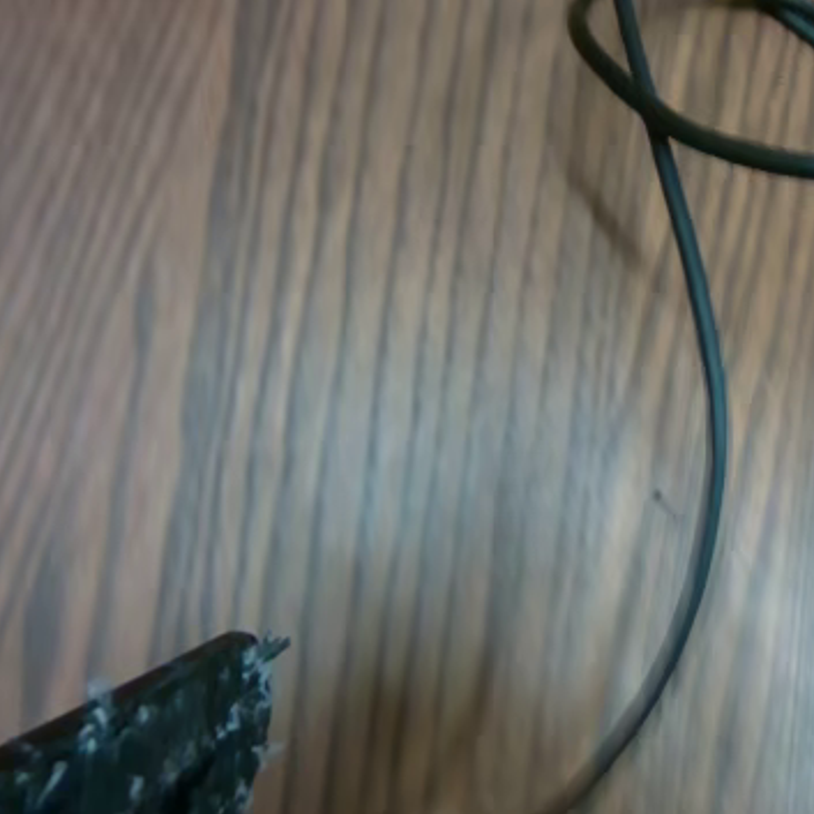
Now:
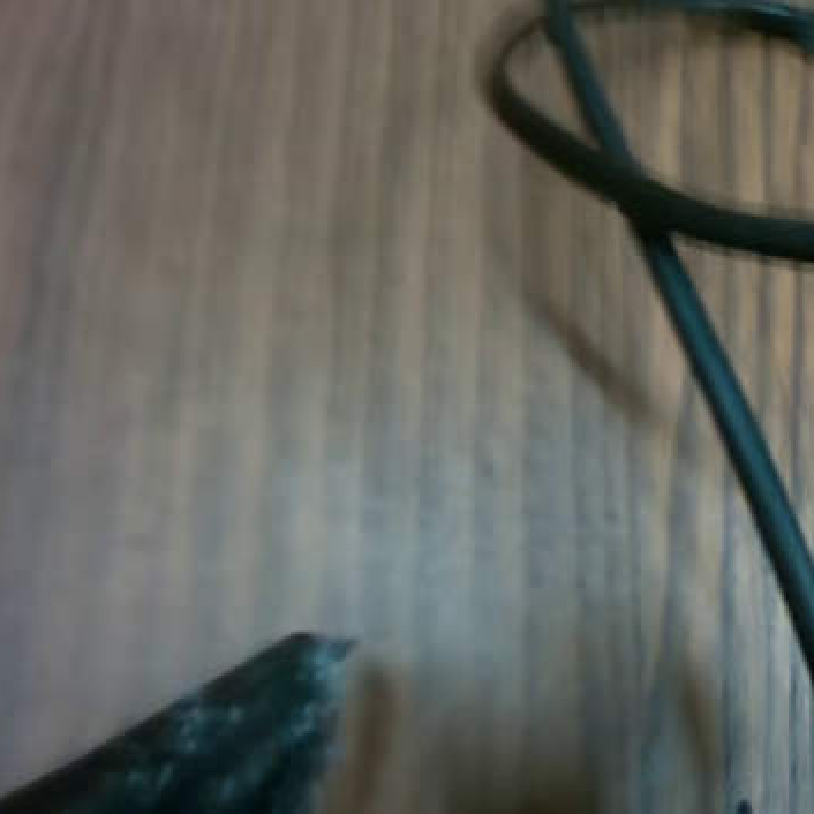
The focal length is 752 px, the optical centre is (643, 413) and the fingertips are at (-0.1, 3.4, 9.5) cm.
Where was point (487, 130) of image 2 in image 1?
[556, 44]
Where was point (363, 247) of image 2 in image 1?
[464, 118]
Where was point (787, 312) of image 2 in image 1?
[740, 207]
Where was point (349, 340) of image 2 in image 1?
[449, 178]
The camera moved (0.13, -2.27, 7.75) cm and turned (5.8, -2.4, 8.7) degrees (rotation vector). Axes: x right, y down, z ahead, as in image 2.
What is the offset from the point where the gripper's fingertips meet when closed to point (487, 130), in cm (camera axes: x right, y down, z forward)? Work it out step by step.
Match in image 1: (556, 44)
Lens distortion: small
With the camera's turn undone = (556, 44) rotated by (-5.8, 2.4, -8.7) degrees = (544, 150)
Parallax in x = 544 - 487 = 57 px
Pixels from centre = 544 - 643 = -99 px
Depth = (focal length * move right - pixels from centre * move ahead) / parallax = (752 * 0.13 - (-99) * 7.75) / 57 = (97.76 - (-767.25)) / 57 = 865.01 / 57 = 15.2 cm
Right of the camera = (x - centre x) * depth / focal length = (487 - 643) * 15.2 / 752 = -3.2 cm
Down from the camera = (y - centre y) * depth / focal length = (130 - 413) * 15.2 / 752 = -5.7 cm
From the fingertips = (right, down, depth) - fingertips = (-3.2, -5.7, 15.2) - (-0.1, 3.4, 9.5) = (-3.1, -9.1, 5.7) cm
Is that point where the fingertips would close? no
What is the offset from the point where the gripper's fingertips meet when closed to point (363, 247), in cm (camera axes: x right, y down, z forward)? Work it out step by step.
Match in image 1: (464, 118)
Lens distortion: small
With the camera's turn undone = (464, 118) rotated by (-5.8, 2.4, -8.7) degrees = (467, 231)
Parallax in x = 467 - 363 = 104 px
Pixels from centre = 467 - 643 = -176 px
Depth = (focal length * move right - pixels from centre * move ahead) / parallax = (752 * 0.13 - (-176) * 7.75) / 104 = (97.76 - (-1364)) / 104 = 1461.76 / 104 = 14.1 cm
Right of the camera = (x - centre x) * depth / focal length = (363 - 643) * 14.1 / 752 = -5.2 cm
Down from the camera = (y - centre y) * depth / focal length = (247 - 413) * 14.1 / 752 = -3.1 cm
From the fingertips = (right, down, depth) - fingertips = (-5.2, -3.1, 14.1) - (-0.1, 3.4, 9.5) = (-5.1, -6.5, 4.6) cm
Is that point where the fingertips would close? no
